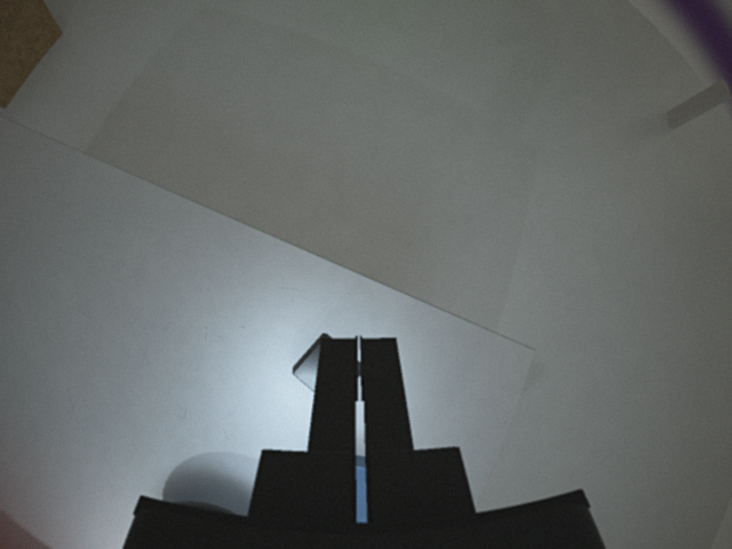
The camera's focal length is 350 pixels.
I'm trying to figure out if the surface at (508, 174) or the surface at (264, 436) is closer to the camera. Which?
Answer:
It's the surface at (264, 436).
Range to the surface at (289, 60) (inches)?
Answer:
The camera is 46.8 inches from the surface at (289, 60).
Give the depth of the surface at (678, 356) relative to the camera. (in inches)
Answer:
57.6 inches or so.
I need the actual distance from the surface at (474, 97) to the surface at (65, 445), not the on-screen one. (in inches)
Answer:
It comes to 66.1 inches.
